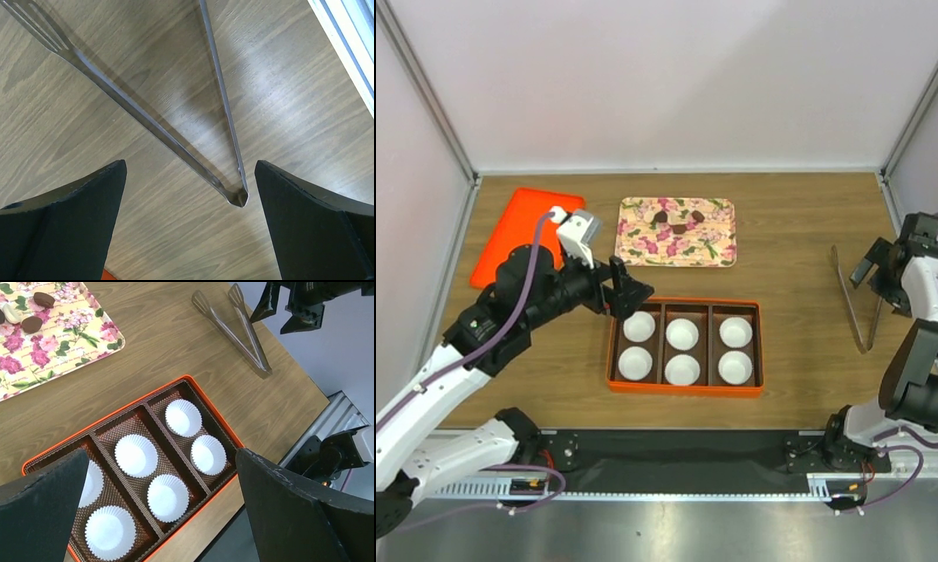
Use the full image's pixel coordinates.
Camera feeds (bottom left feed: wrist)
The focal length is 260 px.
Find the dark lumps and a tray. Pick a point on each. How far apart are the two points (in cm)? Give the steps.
Dark lumps: at (31, 323), depth ≈ 45.3 cm
Tray: at (75, 342), depth ≈ 48.2 cm
Offset across the image ≈ 7.2 cm
Depth offset = 48.2 − 45.3 = 2.9 cm
Distance = √(offset across the image² + depth offset²) = √(7.2² + 2.9²) = 7.8 cm
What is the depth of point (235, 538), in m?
0.452
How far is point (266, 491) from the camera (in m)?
0.107
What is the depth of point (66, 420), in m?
0.427
